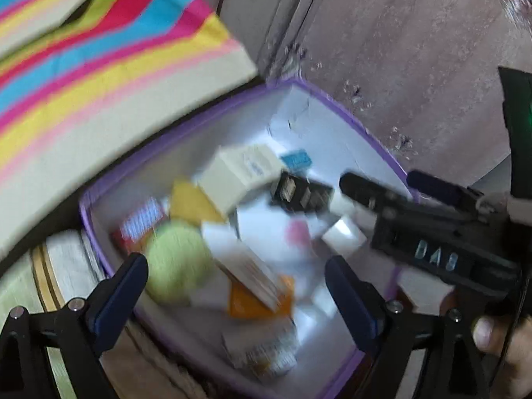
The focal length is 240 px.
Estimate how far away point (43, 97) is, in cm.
19.5
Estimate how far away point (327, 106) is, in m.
0.301
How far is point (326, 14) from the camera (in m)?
0.638
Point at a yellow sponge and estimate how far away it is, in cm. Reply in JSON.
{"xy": [191, 206], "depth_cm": 25.9}
